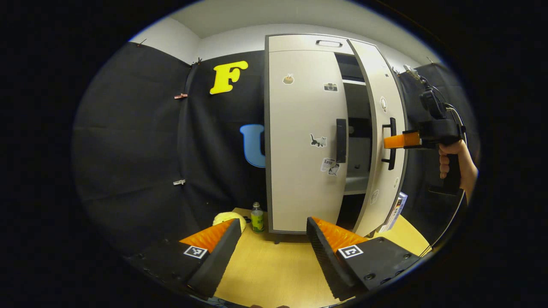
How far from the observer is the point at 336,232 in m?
0.099

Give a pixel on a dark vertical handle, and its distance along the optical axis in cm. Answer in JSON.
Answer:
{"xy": [341, 140], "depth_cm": 37.1}

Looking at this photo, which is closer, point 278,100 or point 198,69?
point 278,100

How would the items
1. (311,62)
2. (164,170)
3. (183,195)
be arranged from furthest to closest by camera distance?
(183,195), (164,170), (311,62)

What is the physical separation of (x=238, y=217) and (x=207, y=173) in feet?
1.622

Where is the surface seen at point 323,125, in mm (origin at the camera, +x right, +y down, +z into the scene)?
(160, -114, 408)

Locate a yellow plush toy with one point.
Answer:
[227, 217]

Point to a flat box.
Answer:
(396, 212)

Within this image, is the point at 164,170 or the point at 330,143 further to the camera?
the point at 164,170

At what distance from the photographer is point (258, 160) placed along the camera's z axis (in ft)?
3.097

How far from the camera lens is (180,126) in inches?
33.61

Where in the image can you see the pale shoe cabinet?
(299,42)

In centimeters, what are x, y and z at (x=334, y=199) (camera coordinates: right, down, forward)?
(22.5, 18.2, 44.6)

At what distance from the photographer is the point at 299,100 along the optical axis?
1.343 feet

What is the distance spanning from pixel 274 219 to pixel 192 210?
0.858 m

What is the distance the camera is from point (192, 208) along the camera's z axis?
37.35 inches

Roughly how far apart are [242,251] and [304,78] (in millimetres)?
908

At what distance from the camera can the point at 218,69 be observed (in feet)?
2.802

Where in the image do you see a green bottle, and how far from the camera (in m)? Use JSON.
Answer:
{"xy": [257, 218], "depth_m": 0.650}

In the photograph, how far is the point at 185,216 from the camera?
0.861 meters

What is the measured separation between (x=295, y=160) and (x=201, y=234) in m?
0.384

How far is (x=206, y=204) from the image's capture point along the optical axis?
101.6 centimetres
